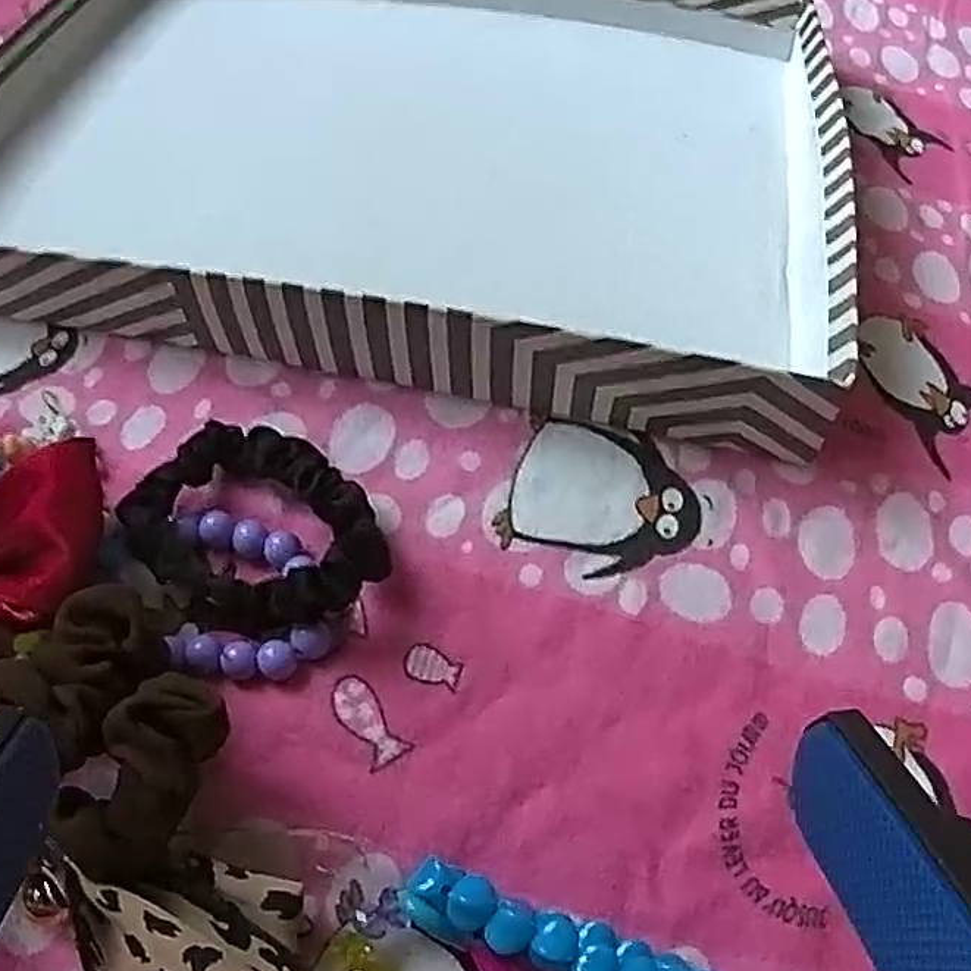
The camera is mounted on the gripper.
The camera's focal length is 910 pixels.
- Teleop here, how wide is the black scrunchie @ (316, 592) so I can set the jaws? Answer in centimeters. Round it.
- 5 cm
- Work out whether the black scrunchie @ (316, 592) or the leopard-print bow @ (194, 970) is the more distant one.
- The black scrunchie
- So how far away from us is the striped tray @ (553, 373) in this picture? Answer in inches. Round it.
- 9 in
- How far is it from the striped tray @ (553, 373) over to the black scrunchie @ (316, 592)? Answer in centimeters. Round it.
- 8 cm
